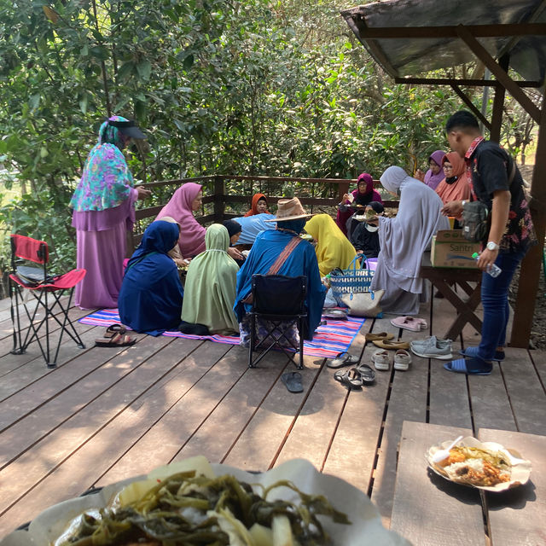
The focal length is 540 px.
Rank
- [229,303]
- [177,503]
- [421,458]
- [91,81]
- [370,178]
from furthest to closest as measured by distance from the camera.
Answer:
[370,178] > [91,81] > [229,303] > [421,458] > [177,503]

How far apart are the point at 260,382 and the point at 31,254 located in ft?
6.25

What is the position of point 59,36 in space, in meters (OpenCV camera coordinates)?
(-2.12, -2.35, 5.32)

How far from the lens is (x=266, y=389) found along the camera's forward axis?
11.4 feet

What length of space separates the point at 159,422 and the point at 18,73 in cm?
460

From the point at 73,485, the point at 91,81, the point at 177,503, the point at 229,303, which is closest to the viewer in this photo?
the point at 177,503

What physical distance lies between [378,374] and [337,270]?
166cm

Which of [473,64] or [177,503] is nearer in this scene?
[177,503]

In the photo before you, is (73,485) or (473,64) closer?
(73,485)

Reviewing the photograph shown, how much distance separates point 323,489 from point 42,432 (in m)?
2.47

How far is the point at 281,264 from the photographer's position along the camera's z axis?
3.94m

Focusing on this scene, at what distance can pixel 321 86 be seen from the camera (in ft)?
30.7

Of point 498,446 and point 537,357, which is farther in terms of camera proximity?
point 537,357

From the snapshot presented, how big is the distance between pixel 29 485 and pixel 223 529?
2.08m

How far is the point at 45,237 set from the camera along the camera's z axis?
6.20 meters

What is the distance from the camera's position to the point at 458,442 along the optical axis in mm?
1773

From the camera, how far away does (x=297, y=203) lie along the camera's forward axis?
13.3 feet

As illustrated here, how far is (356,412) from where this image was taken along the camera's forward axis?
315 centimetres

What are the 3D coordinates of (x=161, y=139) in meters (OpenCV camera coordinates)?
(-1.38, -1.65, 6.64)

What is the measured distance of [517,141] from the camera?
36.5 feet

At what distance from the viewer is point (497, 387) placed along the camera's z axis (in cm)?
347

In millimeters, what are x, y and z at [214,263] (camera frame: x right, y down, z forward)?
(-492, -83, 4516)

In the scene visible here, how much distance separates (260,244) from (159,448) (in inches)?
69.4
